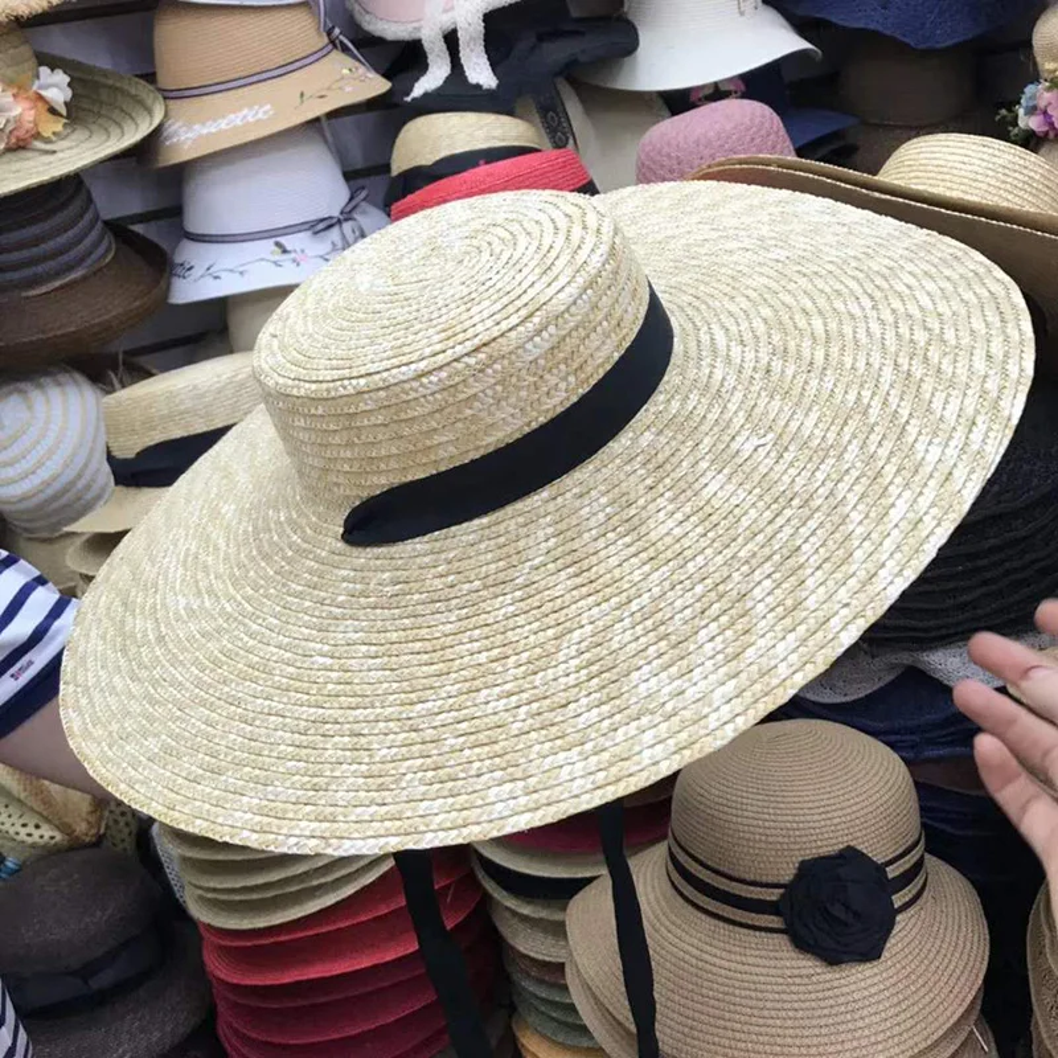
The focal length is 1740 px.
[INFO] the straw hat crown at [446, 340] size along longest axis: 199 mm.
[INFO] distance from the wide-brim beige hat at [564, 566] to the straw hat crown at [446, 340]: 125 mm.
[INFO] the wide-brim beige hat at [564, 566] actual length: 521 mm.
